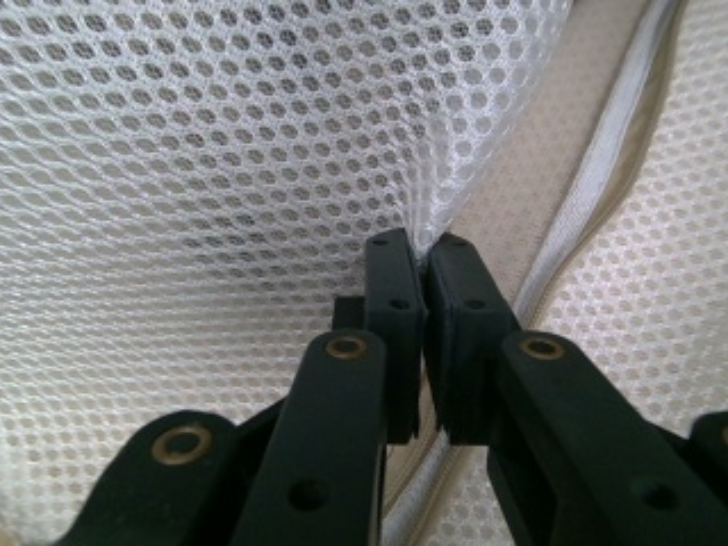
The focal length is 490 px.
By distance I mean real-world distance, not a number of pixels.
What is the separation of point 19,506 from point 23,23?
0.101m

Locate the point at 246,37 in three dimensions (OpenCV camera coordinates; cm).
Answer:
(-2.3, -4.6, 9.6)

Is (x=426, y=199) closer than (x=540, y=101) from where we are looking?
Yes

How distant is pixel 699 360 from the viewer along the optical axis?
0.114 m

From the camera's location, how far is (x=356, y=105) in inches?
3.98

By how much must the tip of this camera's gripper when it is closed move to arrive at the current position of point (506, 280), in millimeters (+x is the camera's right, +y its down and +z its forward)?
(23, -4, 16)

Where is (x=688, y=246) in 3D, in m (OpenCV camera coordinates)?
(0.085, -0.007, 0.125)

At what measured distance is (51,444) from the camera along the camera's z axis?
0.375ft

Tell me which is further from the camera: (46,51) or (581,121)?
(581,121)

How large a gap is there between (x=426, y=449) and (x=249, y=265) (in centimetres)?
5.9

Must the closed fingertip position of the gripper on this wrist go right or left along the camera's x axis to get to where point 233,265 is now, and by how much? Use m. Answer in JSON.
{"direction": "left", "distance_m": 0.045}

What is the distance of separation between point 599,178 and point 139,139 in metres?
0.114

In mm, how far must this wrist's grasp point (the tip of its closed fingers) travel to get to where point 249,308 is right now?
43

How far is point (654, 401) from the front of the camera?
11.2cm

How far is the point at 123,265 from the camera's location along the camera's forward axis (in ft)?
0.382

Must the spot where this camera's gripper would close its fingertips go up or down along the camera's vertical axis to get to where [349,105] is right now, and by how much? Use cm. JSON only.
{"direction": "up", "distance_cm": 4.1}

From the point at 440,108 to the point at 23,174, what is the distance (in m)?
0.088

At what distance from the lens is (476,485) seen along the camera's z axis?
0.368 feet

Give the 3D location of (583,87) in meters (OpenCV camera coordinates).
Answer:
(0.061, -0.052, 0.135)

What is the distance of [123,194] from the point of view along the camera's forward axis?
0.352 ft

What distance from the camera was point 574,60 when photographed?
0.135m

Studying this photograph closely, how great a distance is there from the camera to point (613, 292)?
118 millimetres

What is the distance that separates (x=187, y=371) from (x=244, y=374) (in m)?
0.014

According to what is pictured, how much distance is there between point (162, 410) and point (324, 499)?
8.1 centimetres
